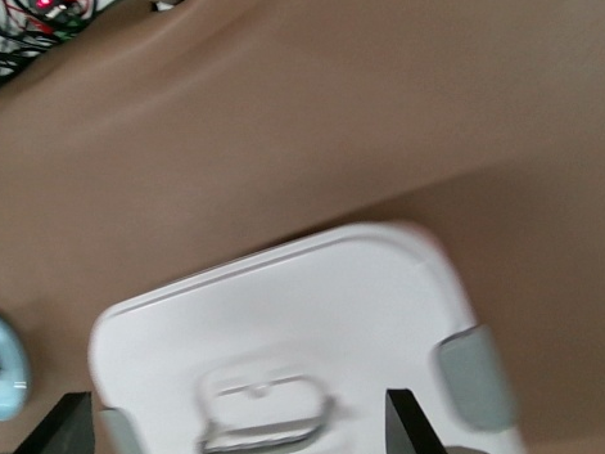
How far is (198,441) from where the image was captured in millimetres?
416

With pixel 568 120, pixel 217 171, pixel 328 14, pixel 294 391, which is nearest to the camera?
pixel 294 391

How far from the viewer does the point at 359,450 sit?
362 millimetres

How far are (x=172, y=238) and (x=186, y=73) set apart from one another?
18.4cm

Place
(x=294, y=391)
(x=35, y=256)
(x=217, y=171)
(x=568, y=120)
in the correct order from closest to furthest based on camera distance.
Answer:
(x=294, y=391)
(x=568, y=120)
(x=217, y=171)
(x=35, y=256)

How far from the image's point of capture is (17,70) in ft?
1.96

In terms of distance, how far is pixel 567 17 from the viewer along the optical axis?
393 millimetres

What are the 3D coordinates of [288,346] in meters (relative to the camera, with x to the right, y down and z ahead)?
(-0.011, 0.087, 0.365)

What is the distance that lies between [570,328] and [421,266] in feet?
0.70

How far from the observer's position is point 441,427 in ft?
1.09

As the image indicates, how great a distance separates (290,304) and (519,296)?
22.2 cm

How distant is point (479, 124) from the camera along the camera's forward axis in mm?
431

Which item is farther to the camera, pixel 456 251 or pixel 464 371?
pixel 456 251

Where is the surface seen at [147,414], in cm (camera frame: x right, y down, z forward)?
(-13.6, 16.4, 42.9)

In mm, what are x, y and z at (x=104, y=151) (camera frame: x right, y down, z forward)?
(-235, -90, 574)

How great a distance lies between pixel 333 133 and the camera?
476 mm

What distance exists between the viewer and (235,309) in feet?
1.23

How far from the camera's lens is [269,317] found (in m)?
0.36

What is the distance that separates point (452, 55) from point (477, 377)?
0.26 metres

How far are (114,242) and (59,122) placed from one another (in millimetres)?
162

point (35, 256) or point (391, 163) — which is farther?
point (35, 256)

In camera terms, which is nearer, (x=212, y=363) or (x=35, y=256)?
(x=212, y=363)

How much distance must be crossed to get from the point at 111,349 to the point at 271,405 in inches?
6.01
